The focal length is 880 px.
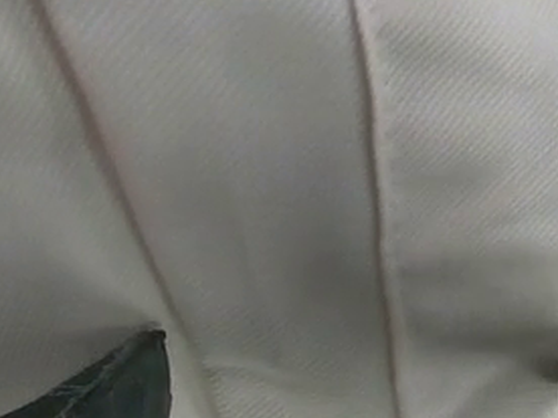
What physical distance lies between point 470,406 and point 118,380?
6.5 cm

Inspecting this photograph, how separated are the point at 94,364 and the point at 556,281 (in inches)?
2.86

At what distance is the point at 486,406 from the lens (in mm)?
152

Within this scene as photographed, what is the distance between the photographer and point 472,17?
0.12m

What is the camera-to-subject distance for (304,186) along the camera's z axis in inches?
5.00

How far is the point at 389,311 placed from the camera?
0.455 feet

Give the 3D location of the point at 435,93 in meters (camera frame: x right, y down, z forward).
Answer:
(0.022, -0.016, 0.120)

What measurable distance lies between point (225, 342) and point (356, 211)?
0.108 ft

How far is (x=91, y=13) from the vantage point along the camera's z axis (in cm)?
11.2

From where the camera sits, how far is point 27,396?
0.463ft

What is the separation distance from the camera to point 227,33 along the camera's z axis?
0.11 meters

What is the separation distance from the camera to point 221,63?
117 millimetres

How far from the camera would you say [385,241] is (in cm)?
13.1

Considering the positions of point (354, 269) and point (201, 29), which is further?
point (354, 269)

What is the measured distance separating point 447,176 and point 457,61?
17 mm

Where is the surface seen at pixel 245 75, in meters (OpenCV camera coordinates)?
(-0.004, -0.018, 0.118)

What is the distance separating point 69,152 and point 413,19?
50 mm

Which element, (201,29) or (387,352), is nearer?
(201,29)

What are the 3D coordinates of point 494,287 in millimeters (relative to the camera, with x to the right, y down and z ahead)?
(35, 13, 137)

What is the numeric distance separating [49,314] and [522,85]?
0.254ft
